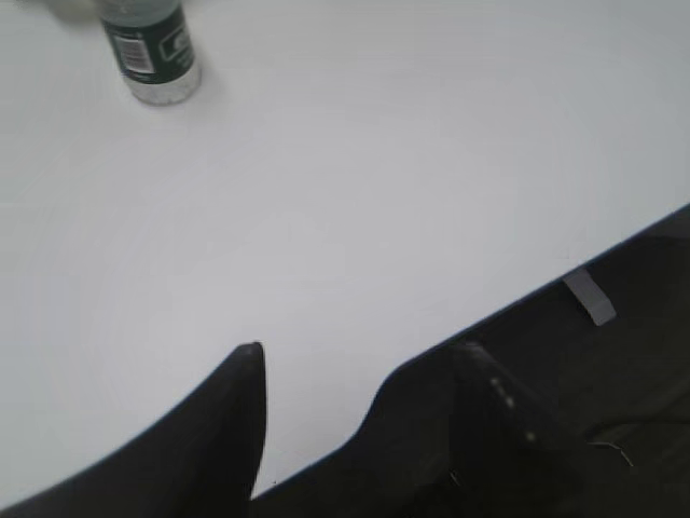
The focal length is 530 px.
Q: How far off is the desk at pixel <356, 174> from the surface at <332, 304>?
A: 10.7 cm.
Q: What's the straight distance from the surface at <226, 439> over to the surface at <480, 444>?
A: 4.5 cm.
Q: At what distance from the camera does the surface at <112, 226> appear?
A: 36.2 cm.
